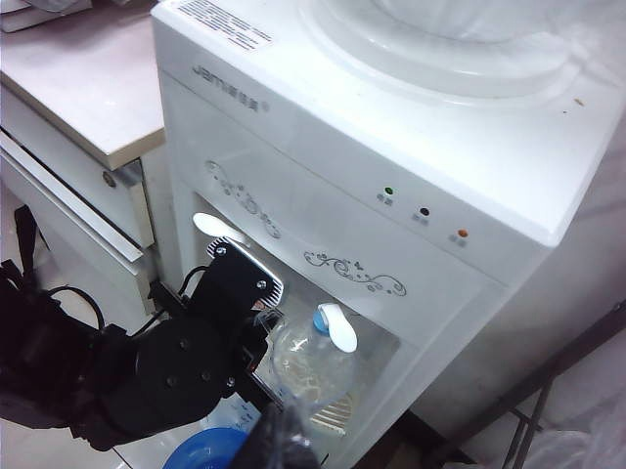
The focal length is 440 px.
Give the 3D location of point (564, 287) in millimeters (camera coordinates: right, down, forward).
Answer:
(324, 72, 589)

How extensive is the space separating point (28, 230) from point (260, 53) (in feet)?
3.701

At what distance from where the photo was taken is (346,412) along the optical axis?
52.8 cm

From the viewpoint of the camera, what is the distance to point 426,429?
3.273 ft

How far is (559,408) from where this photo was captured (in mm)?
700

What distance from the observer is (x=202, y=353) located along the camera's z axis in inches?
11.83

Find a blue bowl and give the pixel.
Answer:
(205, 449)

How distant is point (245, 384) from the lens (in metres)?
0.362

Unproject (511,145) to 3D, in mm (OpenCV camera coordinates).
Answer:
(114, -52, 264)

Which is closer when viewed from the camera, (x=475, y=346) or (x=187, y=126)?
(x=187, y=126)

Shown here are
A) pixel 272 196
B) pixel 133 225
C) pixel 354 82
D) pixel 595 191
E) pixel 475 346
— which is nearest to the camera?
pixel 354 82

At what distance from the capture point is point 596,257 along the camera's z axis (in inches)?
21.23

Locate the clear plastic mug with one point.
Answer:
(305,363)

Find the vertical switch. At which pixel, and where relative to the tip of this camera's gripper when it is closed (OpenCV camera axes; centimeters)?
(338, 329), offset (2.5, 4.0, 25.7)

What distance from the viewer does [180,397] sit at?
0.872ft

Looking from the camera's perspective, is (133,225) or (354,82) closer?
(354,82)

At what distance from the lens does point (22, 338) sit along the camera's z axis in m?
0.257

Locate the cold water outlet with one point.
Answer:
(319, 319)

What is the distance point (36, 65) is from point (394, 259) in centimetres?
54.3

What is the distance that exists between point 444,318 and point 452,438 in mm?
769

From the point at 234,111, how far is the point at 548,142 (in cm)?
20.1
